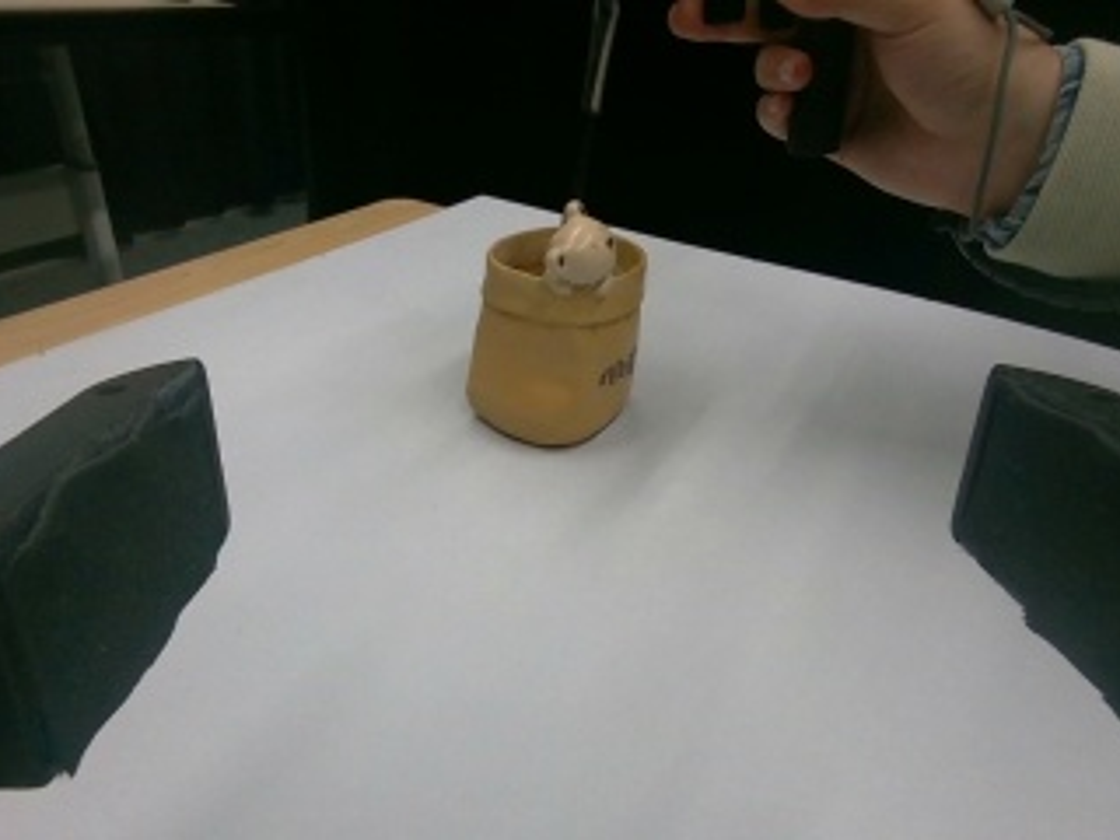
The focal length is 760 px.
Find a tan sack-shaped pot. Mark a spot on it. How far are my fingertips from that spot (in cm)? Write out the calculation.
Where the fingertips would meet: at (569, 387), depth ~ 10.8 cm
Tan sack-shaped pot: at (554, 341), depth ~ 32.4 cm
Forward = object depth - fingertip depth = 32.4 - 10.8 = 21.6 cm
Right of the fingertips ~ 0.3 cm
Down from the fingertips ~ -2.9 cm
Straight-line distance = sqrt(forward**2 + right**2 + down**2) = sqrt(21.6**2 + 0.3**2 + (-2.9)**2) = 21.8 cm
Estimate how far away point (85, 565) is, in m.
0.061
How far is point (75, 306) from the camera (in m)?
0.488
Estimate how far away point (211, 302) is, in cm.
46.2
